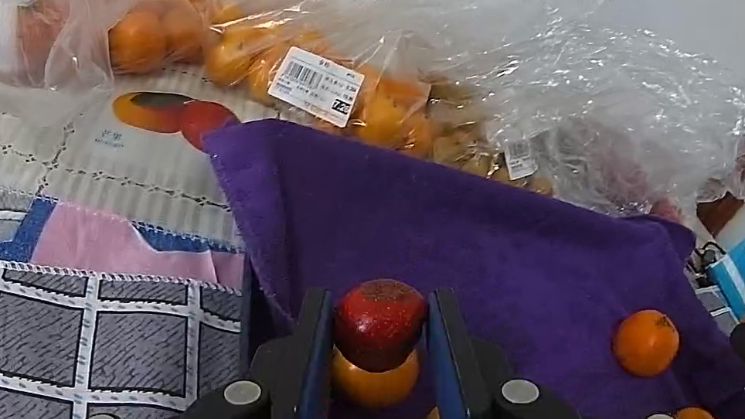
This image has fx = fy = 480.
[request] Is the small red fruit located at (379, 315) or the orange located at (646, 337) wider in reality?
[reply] the orange
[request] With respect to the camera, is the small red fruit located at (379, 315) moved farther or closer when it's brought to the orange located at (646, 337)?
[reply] farther
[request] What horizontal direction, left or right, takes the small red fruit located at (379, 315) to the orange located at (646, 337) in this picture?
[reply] right
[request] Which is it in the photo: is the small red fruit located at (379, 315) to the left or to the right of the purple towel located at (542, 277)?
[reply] left
